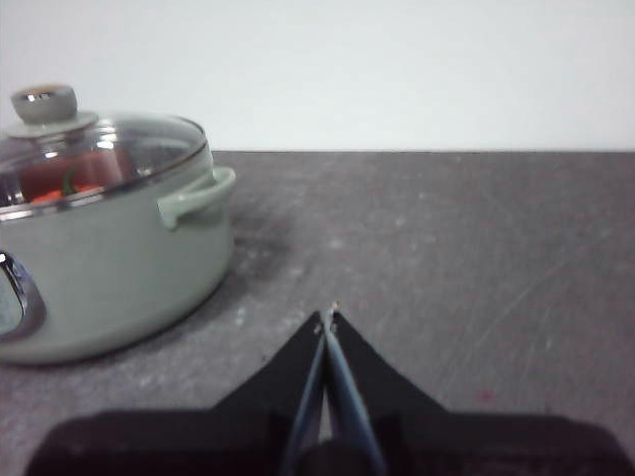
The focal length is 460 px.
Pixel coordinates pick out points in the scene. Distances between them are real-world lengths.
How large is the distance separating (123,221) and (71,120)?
12.1cm

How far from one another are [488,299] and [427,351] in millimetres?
86

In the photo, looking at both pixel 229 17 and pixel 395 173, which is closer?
pixel 395 173

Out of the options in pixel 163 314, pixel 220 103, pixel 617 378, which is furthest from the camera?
pixel 220 103

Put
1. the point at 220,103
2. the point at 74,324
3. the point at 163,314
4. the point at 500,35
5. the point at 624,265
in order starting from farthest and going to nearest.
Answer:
the point at 220,103
the point at 500,35
the point at 624,265
the point at 163,314
the point at 74,324

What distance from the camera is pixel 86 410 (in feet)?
1.05

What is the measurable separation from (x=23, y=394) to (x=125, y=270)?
0.12 m

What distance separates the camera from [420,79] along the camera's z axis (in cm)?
70.3

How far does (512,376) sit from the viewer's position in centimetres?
30.9

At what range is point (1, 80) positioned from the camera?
0.91 meters

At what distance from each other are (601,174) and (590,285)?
10.93 inches

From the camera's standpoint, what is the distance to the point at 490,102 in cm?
69.1

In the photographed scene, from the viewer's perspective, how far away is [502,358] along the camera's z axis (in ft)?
1.06

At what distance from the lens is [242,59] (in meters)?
0.77

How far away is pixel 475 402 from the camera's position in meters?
0.29

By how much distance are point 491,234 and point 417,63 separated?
33.7cm

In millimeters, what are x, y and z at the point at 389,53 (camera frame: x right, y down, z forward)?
(110, -283, 697)

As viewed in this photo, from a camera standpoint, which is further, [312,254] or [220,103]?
[220,103]

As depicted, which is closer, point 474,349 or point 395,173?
point 474,349

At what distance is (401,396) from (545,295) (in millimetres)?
346

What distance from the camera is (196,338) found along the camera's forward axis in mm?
378

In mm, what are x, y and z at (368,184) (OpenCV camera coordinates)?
(72, -76, 646)

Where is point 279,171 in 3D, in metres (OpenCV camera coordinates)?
(-0.062, -0.107, 0.733)
